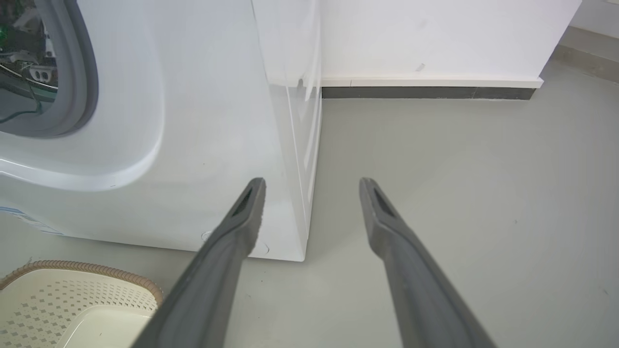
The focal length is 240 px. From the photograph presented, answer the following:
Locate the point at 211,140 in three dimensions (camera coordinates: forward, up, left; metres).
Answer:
(0.225, 0.029, 0.091)

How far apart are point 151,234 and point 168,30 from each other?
38.3 centimetres

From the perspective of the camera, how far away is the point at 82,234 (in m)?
0.464

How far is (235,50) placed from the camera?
0.160 metres

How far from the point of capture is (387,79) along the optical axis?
0.743m

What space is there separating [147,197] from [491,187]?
673mm

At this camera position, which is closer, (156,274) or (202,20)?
(202,20)

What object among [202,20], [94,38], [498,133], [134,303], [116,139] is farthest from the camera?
[498,133]

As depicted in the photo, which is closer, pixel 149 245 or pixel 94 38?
pixel 94 38

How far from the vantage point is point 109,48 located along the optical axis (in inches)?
7.39

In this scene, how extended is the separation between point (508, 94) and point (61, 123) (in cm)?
104.6

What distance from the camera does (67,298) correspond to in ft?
1.242

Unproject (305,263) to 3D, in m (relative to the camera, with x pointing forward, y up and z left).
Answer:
(0.456, -0.178, 0.005)

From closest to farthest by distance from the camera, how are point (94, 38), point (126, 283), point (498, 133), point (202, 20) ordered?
1. point (202, 20)
2. point (94, 38)
3. point (126, 283)
4. point (498, 133)

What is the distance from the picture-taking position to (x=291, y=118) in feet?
0.876

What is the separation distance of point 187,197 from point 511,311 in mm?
531

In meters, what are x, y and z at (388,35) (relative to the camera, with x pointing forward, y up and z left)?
(0.663, 0.383, -0.227)

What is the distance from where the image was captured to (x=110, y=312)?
1.304 feet

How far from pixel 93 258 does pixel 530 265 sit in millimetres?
870

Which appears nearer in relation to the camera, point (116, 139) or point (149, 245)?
point (116, 139)

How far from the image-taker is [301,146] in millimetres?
346

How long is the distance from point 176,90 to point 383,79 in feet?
2.268

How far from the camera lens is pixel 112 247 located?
50.0 cm
